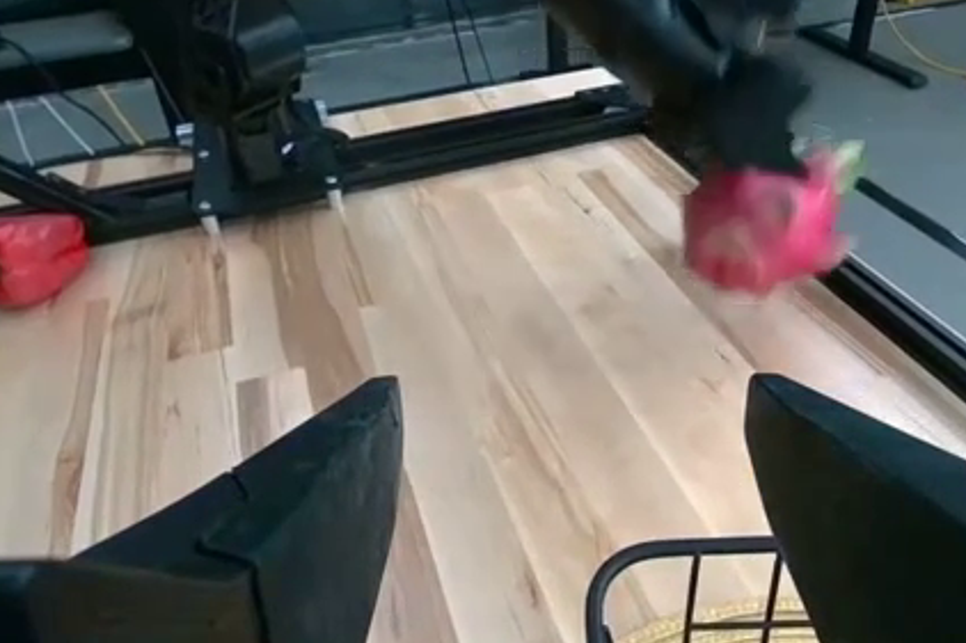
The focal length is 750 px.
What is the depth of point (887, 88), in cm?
292.0
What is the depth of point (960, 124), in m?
2.635
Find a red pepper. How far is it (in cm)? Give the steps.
Pixel: (21, 252)
Opposite edges: (18, 218), (27, 305)
Apparent size = √((27 − 18)² + (305 − 218)²) = 87 px
Real size ≈ 6.3 cm
Distance = focal length × real size / apparent size = 750 × 6.3 / 87 = 54.3 cm
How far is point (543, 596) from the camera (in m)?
0.347
